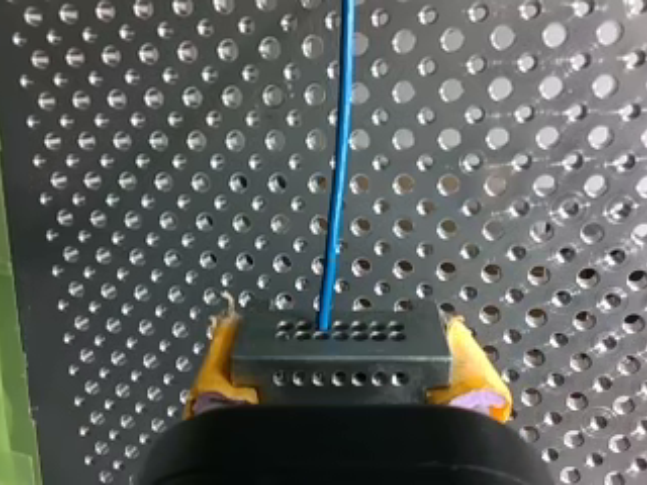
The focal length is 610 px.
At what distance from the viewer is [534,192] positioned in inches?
10.29

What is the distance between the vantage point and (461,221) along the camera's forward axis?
0.273 m

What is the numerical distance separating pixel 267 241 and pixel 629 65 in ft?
0.569

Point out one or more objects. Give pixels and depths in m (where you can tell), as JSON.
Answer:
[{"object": "connector", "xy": [340, 344], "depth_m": 0.112}, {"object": "thin blue cable", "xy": [340, 182]}]

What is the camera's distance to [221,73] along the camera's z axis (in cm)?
28.4

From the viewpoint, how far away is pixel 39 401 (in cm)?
36.6

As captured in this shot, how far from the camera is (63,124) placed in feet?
1.027

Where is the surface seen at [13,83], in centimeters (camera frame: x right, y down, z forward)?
(-15.7, -8.0, 31.3)

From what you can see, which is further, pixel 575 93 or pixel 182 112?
pixel 182 112

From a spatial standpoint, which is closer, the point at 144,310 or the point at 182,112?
the point at 182,112

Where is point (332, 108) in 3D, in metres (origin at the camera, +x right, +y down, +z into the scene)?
(0.004, -0.060, 0.275)

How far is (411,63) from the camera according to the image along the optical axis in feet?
0.856

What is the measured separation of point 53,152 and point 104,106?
0.132ft

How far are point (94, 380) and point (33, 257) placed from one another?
0.255ft

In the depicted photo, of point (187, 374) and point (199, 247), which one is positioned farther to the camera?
point (187, 374)

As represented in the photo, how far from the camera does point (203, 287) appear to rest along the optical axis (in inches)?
12.44

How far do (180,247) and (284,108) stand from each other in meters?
0.091

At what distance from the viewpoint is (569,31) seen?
0.243 metres
